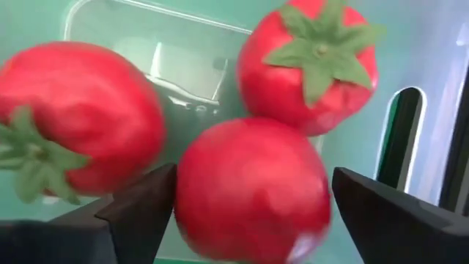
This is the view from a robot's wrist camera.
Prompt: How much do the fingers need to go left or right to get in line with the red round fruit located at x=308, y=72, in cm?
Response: right: 1.9

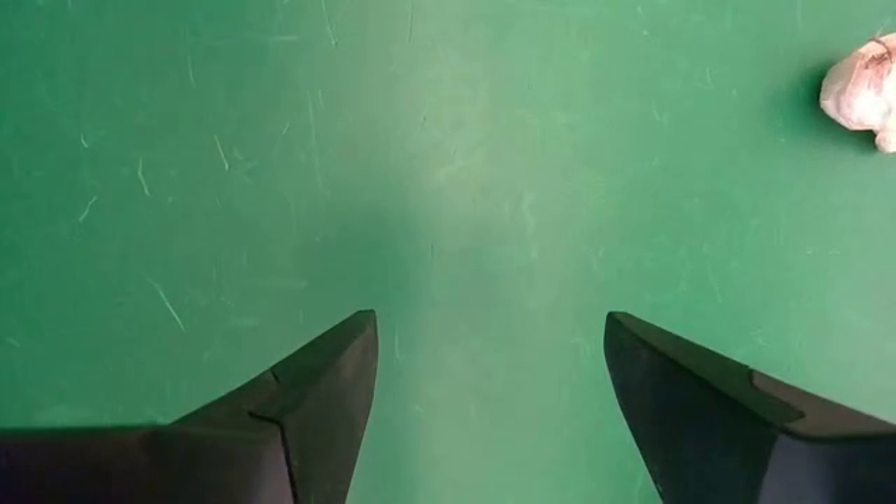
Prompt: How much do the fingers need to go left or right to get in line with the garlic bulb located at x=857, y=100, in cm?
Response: right: 19.3

